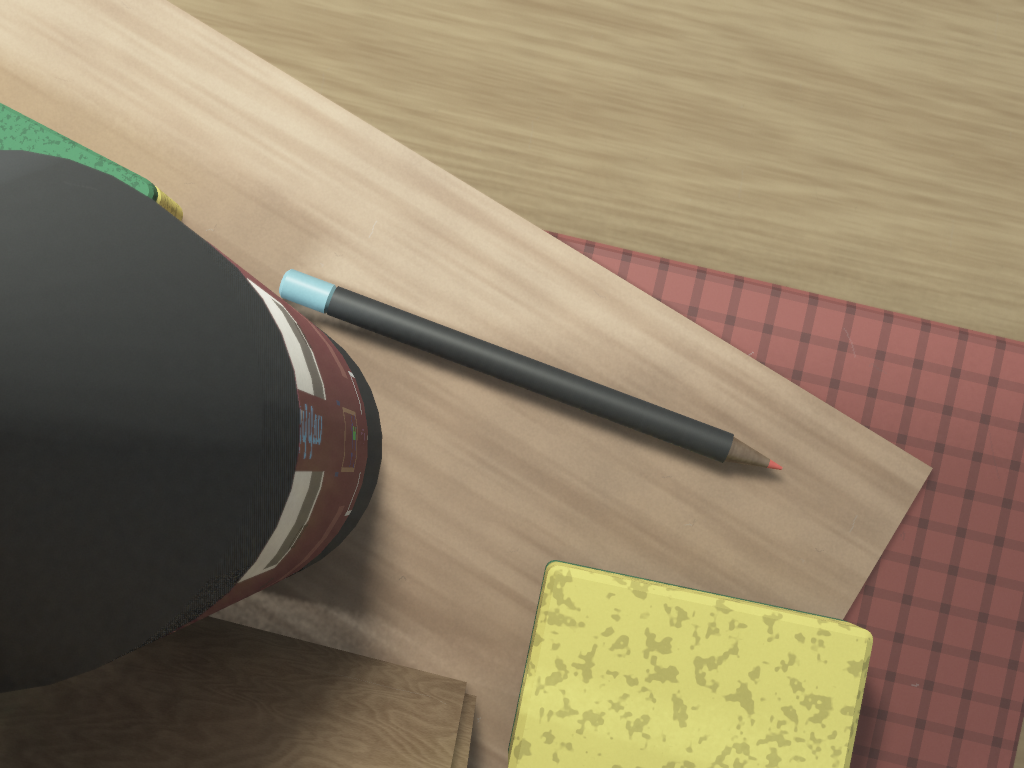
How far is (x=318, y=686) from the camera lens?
1.023 feet

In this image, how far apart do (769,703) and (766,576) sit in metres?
0.040

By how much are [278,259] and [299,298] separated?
1.6 centimetres

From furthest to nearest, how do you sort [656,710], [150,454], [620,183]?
[620,183], [656,710], [150,454]

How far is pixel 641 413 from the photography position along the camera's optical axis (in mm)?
368

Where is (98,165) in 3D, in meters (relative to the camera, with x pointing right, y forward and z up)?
(-0.105, 0.346, 0.056)

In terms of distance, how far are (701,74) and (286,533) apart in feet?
3.415

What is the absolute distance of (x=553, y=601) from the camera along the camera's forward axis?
1.139 ft

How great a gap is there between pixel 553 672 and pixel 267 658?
72 millimetres

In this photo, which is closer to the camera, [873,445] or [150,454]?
[150,454]

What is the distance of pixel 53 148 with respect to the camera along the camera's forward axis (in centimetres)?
34.6

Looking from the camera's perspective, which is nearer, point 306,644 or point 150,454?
point 150,454

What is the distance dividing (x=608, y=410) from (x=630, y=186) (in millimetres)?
863

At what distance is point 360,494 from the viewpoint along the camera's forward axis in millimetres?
342

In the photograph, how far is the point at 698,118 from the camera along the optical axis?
3.977 feet

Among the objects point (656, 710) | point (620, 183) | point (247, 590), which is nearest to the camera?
point (247, 590)

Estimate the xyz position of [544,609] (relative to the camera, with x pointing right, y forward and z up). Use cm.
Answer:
(0.8, 34.8, -5.8)

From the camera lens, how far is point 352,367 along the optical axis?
1.150ft

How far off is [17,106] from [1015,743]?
0.328 metres

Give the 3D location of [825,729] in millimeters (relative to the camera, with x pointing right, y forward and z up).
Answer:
(79, 345, -88)

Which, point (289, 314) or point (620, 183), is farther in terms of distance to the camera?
point (620, 183)

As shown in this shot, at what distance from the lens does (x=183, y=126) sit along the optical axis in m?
0.381

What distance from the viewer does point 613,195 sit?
1207mm
